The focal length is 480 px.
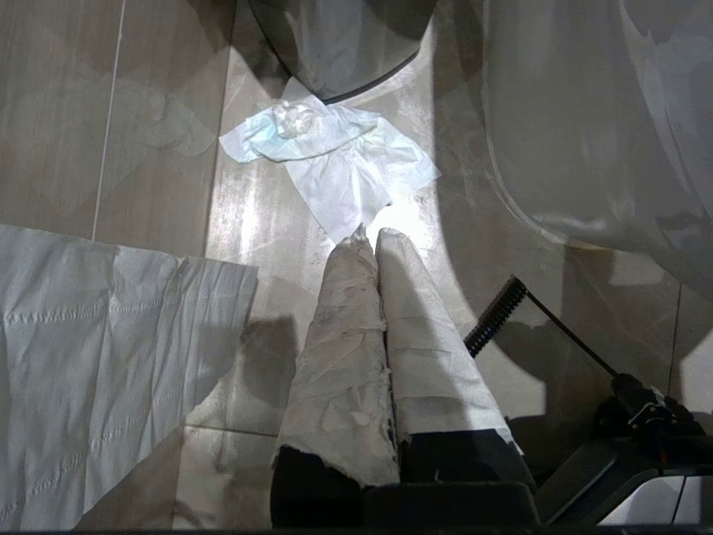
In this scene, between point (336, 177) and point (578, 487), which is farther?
point (336, 177)

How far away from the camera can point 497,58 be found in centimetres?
58.6

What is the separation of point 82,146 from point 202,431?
1.426 ft

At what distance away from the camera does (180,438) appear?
2.035ft

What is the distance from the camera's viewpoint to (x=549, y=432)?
2.130ft

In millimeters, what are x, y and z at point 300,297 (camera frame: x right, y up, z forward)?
(-76, -40, 630)

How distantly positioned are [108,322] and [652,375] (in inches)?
27.42

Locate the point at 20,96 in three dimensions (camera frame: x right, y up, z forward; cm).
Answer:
(-18.9, 9.6, 25.4)

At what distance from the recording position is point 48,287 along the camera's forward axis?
147 millimetres

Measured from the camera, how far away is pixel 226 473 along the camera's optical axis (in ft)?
2.062

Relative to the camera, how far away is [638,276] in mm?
663

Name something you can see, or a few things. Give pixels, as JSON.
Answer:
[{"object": "toilet bowl", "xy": [630, 133]}]

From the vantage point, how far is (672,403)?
22.25 inches

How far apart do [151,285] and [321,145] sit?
439 millimetres

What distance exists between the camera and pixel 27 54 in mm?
256

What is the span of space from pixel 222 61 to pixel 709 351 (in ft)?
2.511

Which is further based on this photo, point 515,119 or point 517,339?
point 517,339
